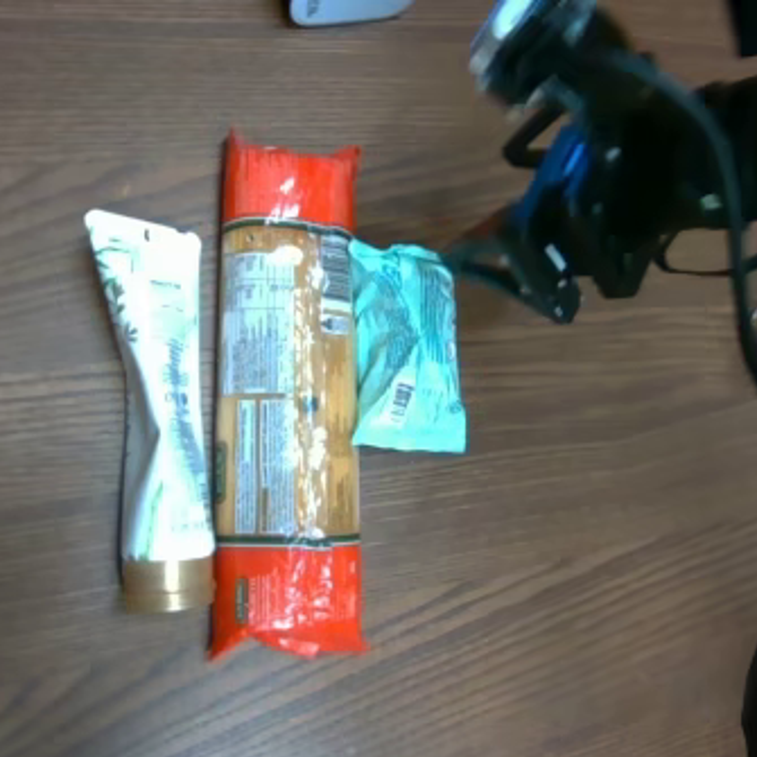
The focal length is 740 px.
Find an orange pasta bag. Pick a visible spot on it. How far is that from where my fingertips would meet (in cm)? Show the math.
Where the fingertips would meet: at (338, 668), depth ≈ 9.5 cm
Orange pasta bag: at (285, 455), depth ≈ 40.5 cm
Ahead = object depth - fingertip depth = 40.5 - 9.5 = 31.0 cm
Right of the fingertips ≈ -3.2 cm
Down from the fingertips ≈ -0.8 cm
Distance = √(ahead² + right² + down²) = √(31.0² + (-3.2)² + (-0.8)²) = 31.2 cm
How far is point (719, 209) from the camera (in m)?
0.301
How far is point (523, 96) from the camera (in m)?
0.310
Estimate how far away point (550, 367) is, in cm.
50.6
